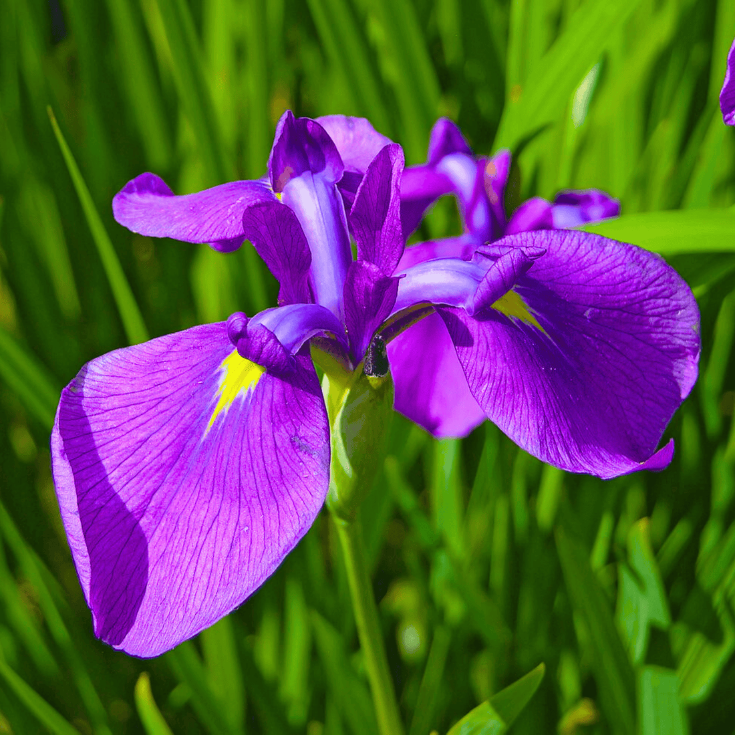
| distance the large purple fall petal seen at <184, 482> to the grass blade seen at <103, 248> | 11.2 centimeters. |
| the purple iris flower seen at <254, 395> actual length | 12.8 centimeters. |
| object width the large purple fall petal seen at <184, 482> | 5.1 centimeters. |
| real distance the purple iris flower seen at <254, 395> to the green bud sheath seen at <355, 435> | 2.2 centimeters. |
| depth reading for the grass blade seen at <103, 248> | 31.7 centimeters. |
